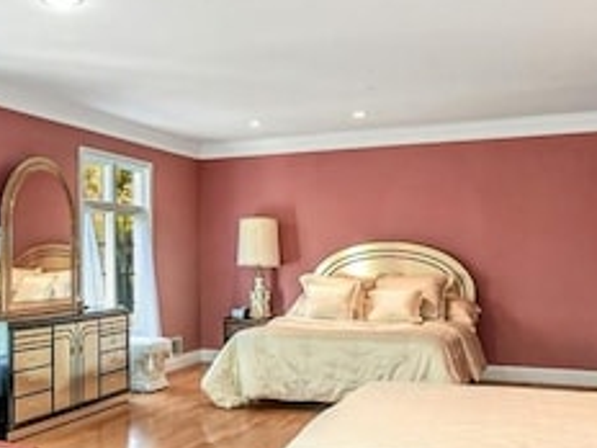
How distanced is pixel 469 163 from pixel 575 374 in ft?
7.10

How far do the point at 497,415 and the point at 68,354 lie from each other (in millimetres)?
3206

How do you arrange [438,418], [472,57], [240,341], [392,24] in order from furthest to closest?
[240,341], [472,57], [392,24], [438,418]

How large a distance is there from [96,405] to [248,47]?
2997 mm

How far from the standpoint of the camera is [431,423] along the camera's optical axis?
3.32 m

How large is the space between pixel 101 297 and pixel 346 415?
3892 mm

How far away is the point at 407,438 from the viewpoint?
10.1 feet

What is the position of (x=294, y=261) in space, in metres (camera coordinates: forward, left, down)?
(8.49, 0.09, 0.41)

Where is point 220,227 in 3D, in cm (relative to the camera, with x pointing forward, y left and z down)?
(879, 93, 5)

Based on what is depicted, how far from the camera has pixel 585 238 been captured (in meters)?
7.75

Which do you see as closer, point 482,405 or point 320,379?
point 482,405

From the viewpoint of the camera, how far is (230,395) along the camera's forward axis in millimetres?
6288

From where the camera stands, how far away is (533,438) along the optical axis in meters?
3.14

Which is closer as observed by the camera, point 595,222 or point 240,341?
point 240,341

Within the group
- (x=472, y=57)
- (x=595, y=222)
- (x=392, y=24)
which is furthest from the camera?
(x=595, y=222)

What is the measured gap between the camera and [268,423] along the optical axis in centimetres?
578

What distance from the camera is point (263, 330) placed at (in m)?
6.37

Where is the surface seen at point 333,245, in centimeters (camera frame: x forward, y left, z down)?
(836, -30, 24)

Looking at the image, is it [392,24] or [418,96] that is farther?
[418,96]

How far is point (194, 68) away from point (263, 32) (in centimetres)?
91

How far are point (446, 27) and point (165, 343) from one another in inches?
155

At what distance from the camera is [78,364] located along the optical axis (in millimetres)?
5640

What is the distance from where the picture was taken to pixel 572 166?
7.80 meters
